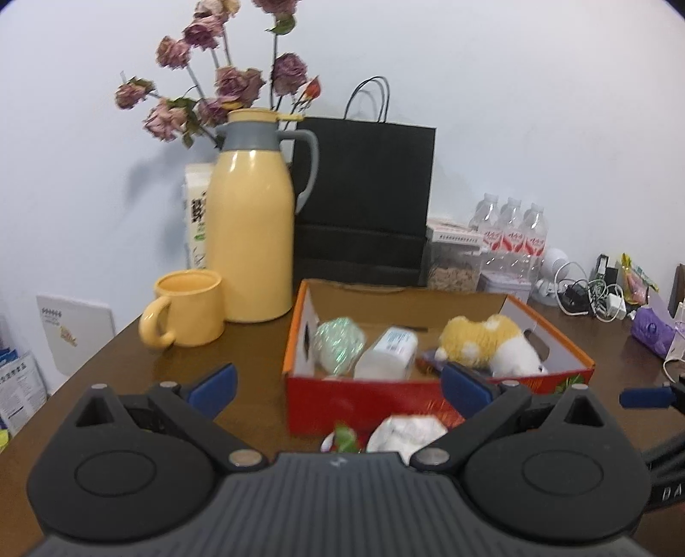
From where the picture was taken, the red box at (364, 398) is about 24.9 cm away.
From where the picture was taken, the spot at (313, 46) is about 55.0 cm away.
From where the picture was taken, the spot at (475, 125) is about 59.7 cm away.
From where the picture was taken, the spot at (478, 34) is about 51.4 cm away.
